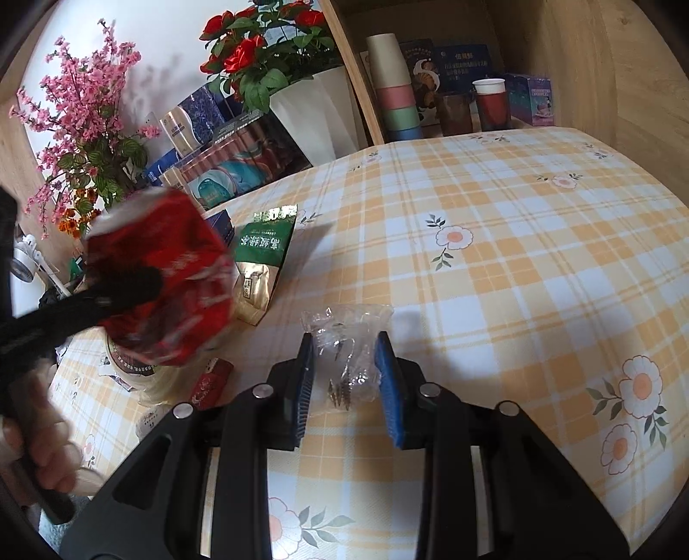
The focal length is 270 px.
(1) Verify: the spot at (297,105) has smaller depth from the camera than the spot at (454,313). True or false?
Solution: false
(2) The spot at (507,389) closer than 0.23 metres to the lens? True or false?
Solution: true
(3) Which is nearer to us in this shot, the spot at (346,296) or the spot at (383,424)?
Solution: spot at (383,424)
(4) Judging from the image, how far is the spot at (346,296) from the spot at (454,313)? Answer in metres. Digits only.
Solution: 0.078
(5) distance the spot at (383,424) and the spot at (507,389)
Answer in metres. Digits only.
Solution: 0.066
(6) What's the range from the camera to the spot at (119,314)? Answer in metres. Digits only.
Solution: 0.101
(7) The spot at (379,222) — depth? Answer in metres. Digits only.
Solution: 0.250
